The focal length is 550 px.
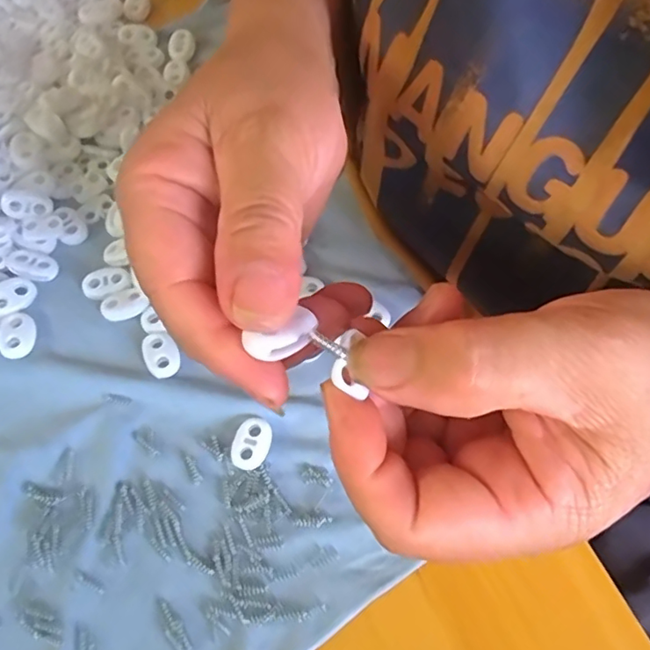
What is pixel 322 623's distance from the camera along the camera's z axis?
0.697 feet

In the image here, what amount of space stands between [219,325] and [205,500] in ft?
0.376

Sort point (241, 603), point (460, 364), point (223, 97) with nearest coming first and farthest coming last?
1. point (460, 364)
2. point (223, 97)
3. point (241, 603)

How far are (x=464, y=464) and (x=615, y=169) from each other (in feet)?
0.384

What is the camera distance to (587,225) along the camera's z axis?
0.193 metres

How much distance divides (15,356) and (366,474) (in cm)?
18.9

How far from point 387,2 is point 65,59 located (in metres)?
0.198

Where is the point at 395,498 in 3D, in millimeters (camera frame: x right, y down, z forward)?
(17, 41, 132)

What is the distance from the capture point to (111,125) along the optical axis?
29.2 centimetres

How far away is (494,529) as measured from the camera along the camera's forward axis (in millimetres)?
129

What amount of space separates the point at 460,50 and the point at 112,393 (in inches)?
7.66

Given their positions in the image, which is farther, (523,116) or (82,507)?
(82,507)

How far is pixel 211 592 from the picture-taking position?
215mm

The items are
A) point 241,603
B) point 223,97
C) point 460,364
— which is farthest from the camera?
point 241,603

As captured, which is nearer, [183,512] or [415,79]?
[415,79]

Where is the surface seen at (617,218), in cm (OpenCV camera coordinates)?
(10.0, -3.7, 19.1)

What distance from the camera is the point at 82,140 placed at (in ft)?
0.957

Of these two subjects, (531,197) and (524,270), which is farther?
(524,270)

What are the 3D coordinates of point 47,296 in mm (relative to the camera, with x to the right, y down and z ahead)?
(-131, -14, 263)

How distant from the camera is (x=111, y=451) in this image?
0.774 ft

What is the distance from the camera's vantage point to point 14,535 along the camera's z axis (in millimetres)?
220

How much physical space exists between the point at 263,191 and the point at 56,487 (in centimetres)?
16.2

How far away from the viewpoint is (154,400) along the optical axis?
0.245 metres
